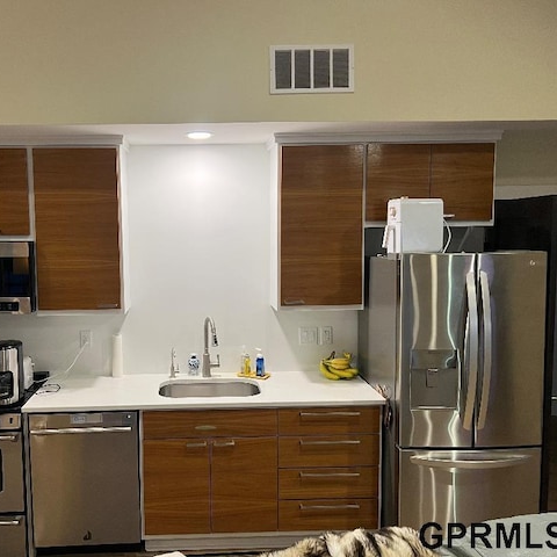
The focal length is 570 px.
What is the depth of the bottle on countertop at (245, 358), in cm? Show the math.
Opposite edges: (245, 344), (245, 376)
Real size: about 21.5 cm
Apparent size = 376 - 344 = 32 px
Depth = focal length * real size / apparent size = 570 * 21.5 / 32 = 383.0 cm
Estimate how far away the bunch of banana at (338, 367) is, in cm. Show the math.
Opposite edges: (319, 369), (357, 369)
Real size: about 24.8 cm
Apparent size = 357 - 319 = 38 px
Depth = focal length * real size / apparent size = 570 * 24.8 / 38 = 372.0 cm
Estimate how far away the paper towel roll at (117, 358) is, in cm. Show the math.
Opposite edges: (117, 333), (117, 377)
Real size: about 29.2 cm
Apparent size = 377 - 333 = 44 px
Depth = focal length * real size / apparent size = 570 * 29.2 / 44 = 378.3 cm
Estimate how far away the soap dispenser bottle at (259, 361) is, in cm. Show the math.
Opposite edges: (259, 348), (260, 377)
Real size: about 19.5 cm
Apparent size = sqrt((260 - 259)^2 + (377 - 348)^2) = 29 px
Depth = focal length * real size / apparent size = 570 * 19.5 / 29 = 383.3 cm
